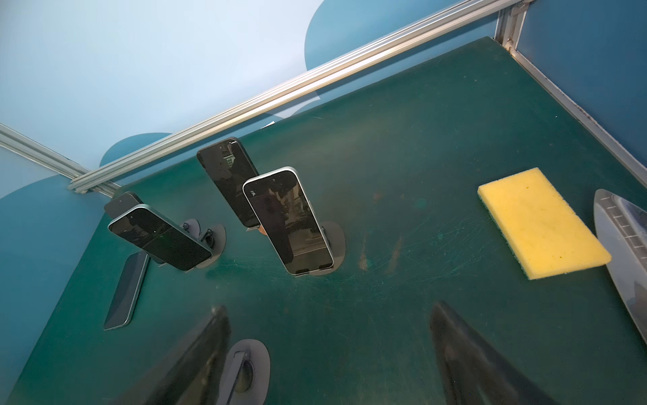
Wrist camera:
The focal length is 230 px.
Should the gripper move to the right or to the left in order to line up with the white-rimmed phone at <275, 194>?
left
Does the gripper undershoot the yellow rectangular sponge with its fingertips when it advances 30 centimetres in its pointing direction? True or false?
false
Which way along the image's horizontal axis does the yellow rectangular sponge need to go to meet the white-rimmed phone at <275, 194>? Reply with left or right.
left
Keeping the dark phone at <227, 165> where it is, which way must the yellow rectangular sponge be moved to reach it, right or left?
left
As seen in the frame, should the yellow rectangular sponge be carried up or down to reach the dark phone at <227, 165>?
up
